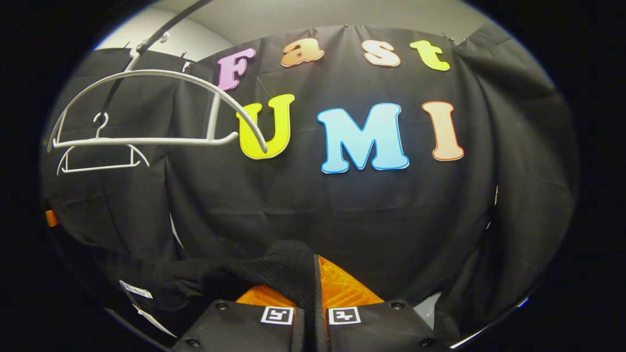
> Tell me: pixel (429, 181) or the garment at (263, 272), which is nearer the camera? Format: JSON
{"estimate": "garment at (263, 272)"}
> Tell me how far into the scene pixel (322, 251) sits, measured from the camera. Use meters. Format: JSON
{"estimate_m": 0.663}
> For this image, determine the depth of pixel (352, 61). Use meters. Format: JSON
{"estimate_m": 0.662}
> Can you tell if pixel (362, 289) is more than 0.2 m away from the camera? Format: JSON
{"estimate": false}
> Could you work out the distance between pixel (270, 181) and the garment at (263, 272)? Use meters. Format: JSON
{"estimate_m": 0.627}
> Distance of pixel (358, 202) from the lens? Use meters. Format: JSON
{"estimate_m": 0.653}
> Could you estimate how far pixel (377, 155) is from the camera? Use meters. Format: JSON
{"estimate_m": 0.642}
